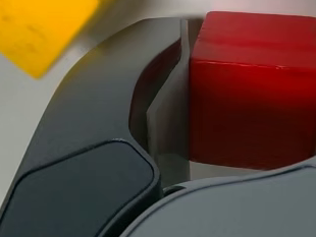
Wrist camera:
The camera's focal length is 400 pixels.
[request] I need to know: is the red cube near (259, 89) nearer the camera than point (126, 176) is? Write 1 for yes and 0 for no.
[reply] 0
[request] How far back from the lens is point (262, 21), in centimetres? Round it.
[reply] 13 cm.
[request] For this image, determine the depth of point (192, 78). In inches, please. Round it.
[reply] 4 in.
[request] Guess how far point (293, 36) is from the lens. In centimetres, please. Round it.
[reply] 12 cm.
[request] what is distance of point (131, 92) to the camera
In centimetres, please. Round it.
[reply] 9 cm.
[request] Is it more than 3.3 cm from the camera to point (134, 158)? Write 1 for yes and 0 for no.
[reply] 1
